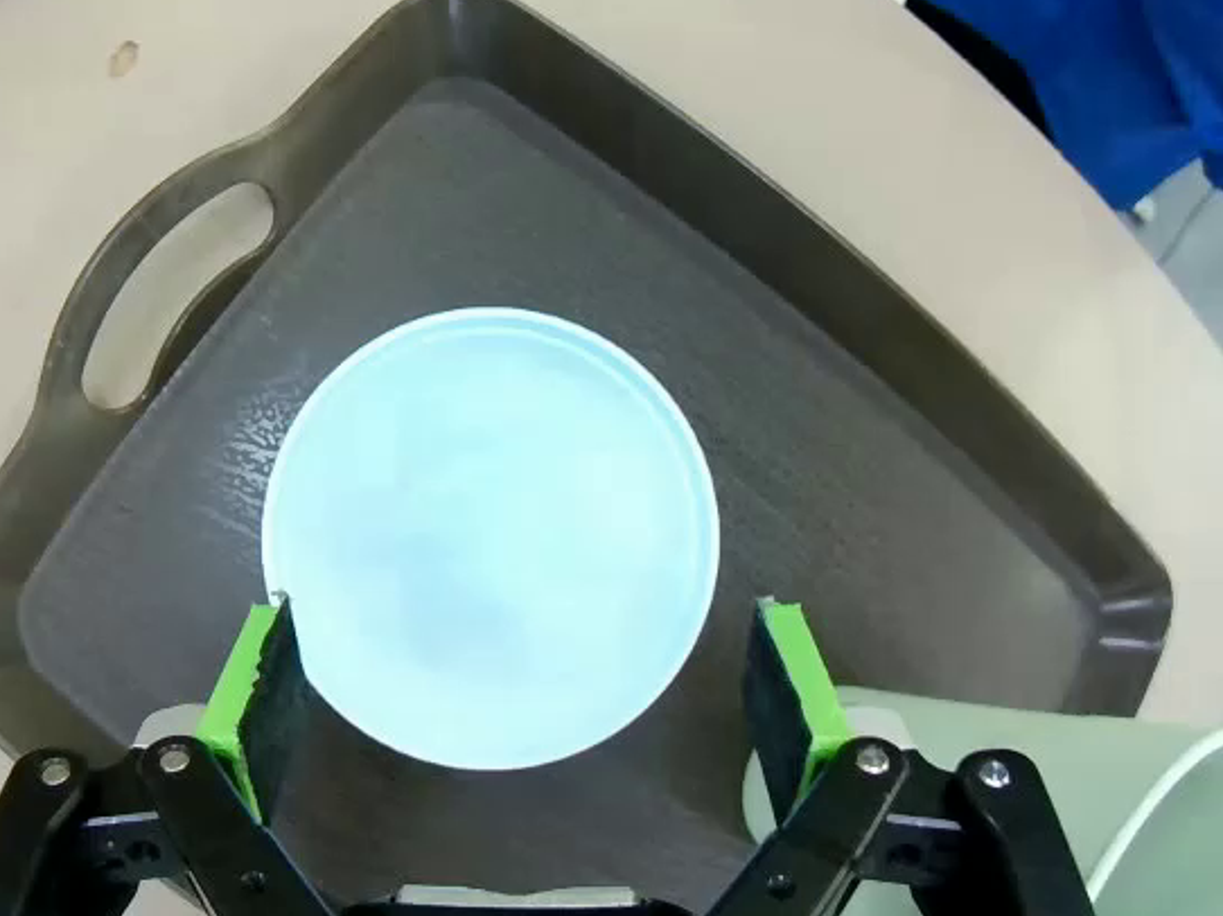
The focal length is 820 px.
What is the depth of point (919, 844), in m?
0.09
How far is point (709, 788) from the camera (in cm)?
24.2
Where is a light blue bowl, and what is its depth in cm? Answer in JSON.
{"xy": [495, 531], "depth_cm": 19.6}
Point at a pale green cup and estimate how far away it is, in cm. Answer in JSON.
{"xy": [1084, 772], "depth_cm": 11.7}
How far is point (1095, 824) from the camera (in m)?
0.10
